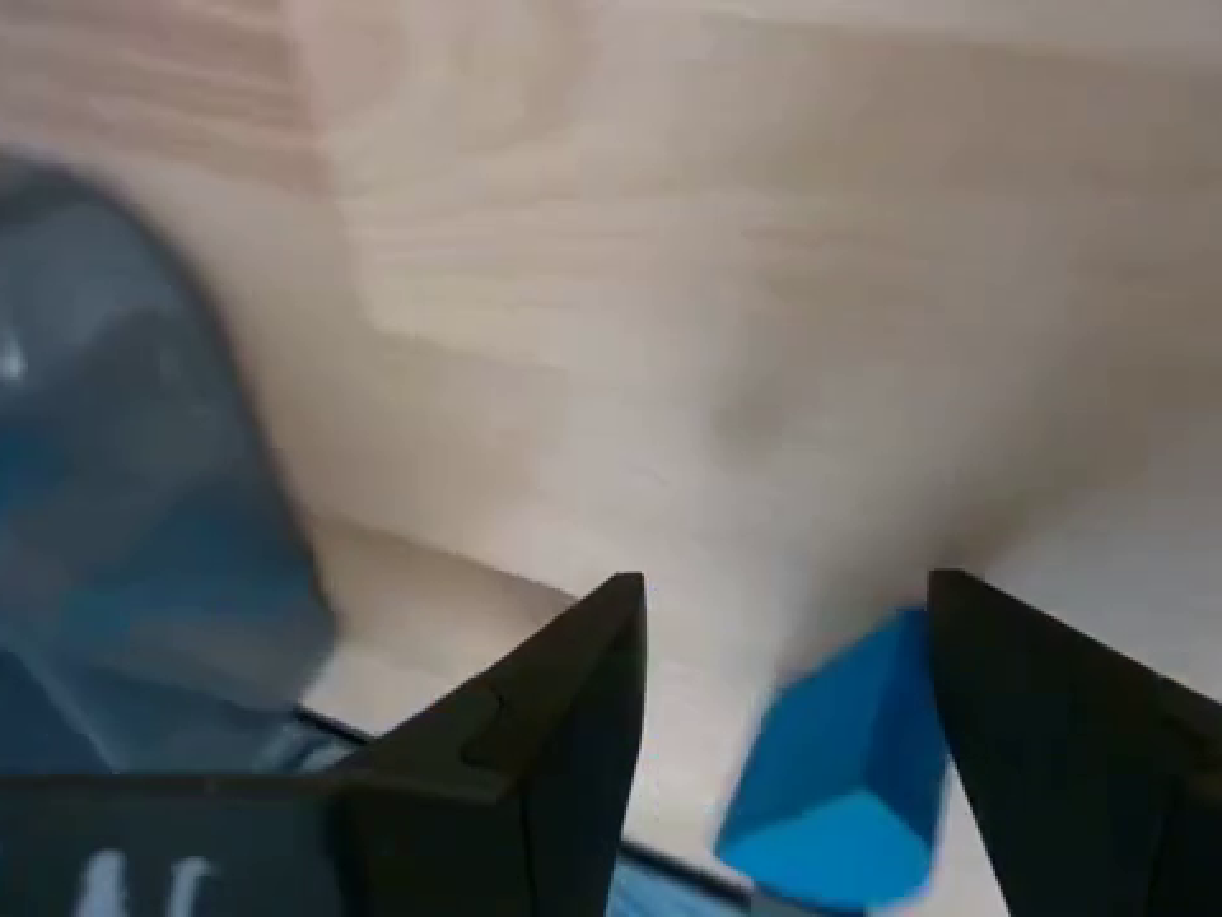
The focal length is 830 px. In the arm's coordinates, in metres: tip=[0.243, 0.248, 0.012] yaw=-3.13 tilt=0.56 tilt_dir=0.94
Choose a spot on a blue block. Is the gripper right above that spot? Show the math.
Blue block: pixel (841, 762)
Spot straight below the gripper: (800, 553)
Error right in the image ≈ 0.013 m
Error up in the image ≈ -0.008 m
Image right, in the arm's axes = (cos(yaw), sin(yaw)) = (cos(-3.13), sin(-3.13)) = (-1.000, -0.012)
Image up, in the arm's axes = (-sin(yaw), cos(yaw)) = (0.012, -1.000)
Move = error right × image right + error up × image up = 0.013 × (-1.000, -0.012) + (-0.008) × (0.012, -1.000) = (-0.013, 0.008) m
Goal = tip + move = (0.243, 0.248) + (-0.013, 0.008) = (0.230, 0.256) m
Distance to move = √((-0.013)² + 0.008²) = 0.015 m
Lined up (within 0.02 m)? 0.015 < 0.02, so yes
